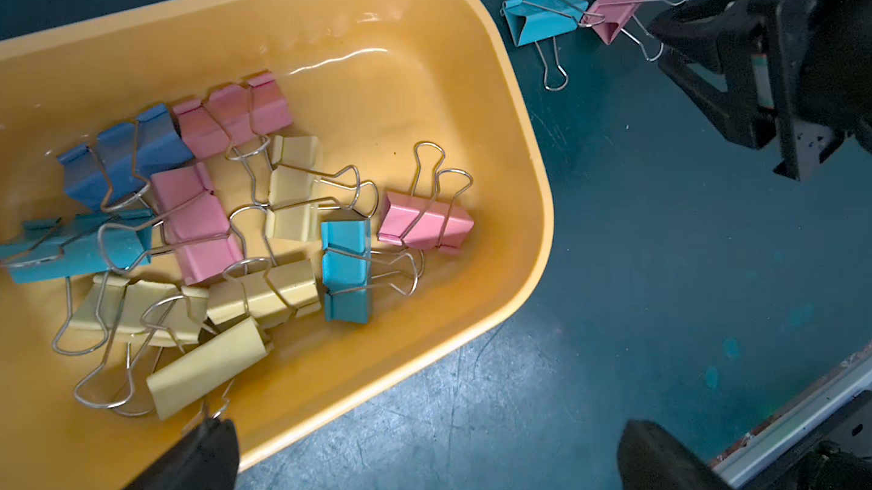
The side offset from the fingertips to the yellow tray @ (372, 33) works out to 3.2 centimeters left.
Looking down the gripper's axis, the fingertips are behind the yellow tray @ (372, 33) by 18.0 centimeters.
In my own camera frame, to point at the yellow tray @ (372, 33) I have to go up.
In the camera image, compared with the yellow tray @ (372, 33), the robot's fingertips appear lower.
